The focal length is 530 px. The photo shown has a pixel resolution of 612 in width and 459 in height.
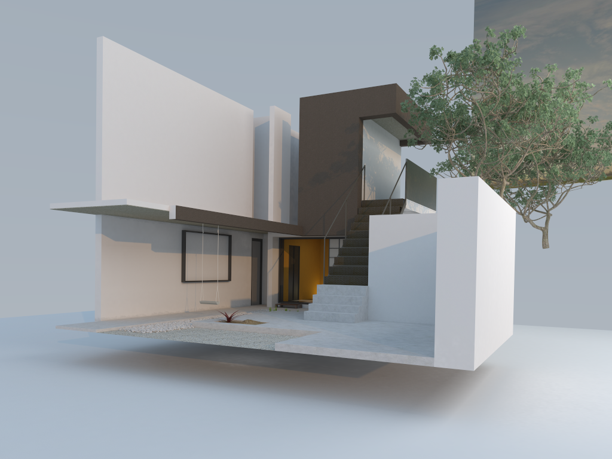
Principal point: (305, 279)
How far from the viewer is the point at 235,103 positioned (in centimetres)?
1483

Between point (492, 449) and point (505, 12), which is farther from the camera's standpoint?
point (505, 12)

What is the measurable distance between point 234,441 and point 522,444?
3083 millimetres

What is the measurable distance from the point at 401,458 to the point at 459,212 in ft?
9.96

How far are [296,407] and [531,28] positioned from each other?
2228cm

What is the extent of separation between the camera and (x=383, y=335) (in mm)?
8755

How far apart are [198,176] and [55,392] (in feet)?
24.0

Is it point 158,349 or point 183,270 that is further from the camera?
point 183,270

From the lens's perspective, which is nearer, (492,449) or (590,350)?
(492,449)

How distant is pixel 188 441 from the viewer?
558 cm

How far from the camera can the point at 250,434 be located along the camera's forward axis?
585 cm

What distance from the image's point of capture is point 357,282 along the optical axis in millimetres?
11608

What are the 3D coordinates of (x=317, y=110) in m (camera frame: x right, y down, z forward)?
(0.31, -4.54, 14.17)

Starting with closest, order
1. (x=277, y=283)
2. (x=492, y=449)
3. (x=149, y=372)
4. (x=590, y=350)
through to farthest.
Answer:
(x=492, y=449) → (x=149, y=372) → (x=590, y=350) → (x=277, y=283)

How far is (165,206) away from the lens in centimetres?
987

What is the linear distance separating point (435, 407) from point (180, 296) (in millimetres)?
7710

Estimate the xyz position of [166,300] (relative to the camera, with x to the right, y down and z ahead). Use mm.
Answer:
(-3321, 498, 12559)

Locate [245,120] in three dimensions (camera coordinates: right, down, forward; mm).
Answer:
(-1759, -4610, 15302)

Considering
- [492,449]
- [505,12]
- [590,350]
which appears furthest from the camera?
[505,12]

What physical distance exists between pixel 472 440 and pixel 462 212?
2668 millimetres

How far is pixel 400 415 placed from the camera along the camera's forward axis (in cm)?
674

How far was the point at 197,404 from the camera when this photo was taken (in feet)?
23.2

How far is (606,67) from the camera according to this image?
68.2 feet
